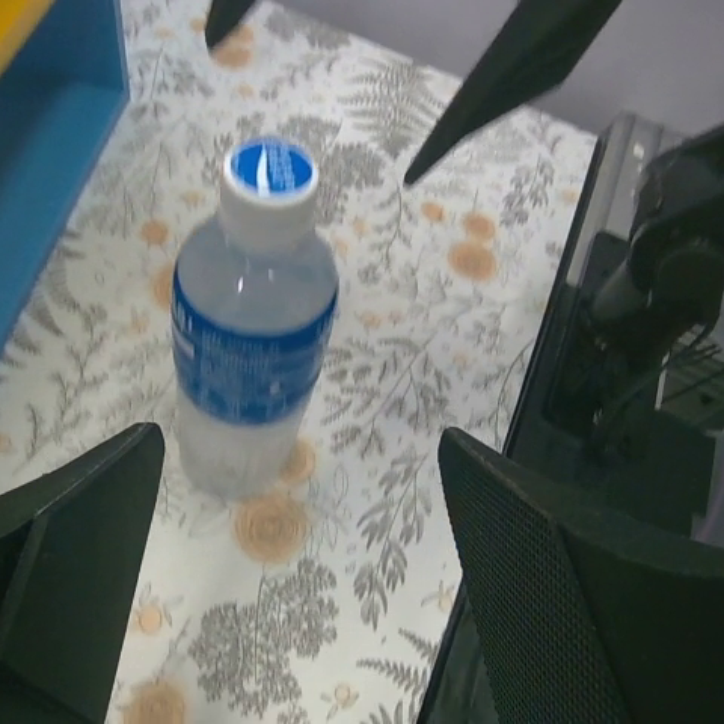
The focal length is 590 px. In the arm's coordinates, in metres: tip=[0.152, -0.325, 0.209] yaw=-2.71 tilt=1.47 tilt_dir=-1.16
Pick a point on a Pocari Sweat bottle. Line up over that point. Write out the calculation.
Pocari Sweat bottle: at (255, 282)
Where the gripper would land: (240, 605)
Error right in the image ≈ -0.012 m (as if seen from straight overhead; perspective puts the point's pixel right of the landing spot)
Error up in the image ≈ 0.063 m
Image right, in the arm's axes = (cos(yaw), sin(yaw)) = (cos(-2.71), sin(-2.71)) = (-0.908, -0.418)
Image up, in the arm's axes = (-sin(yaw), cos(yaw)) = (0.418, -0.908)
Move = error right · image right + error up · image up = -0.012 · (-0.908, -0.418) + 0.063 · (0.418, -0.908) = (0.037, -0.052) m
New position = tip + move = (0.152, -0.325) + (0.037, -0.052) = (0.189, -0.377) m
Distance to move = √(0.037² + (-0.052)²) = 0.064 m
Lined up before the move (within 0.02 m)? 0.064 ≥ 0.02, so no
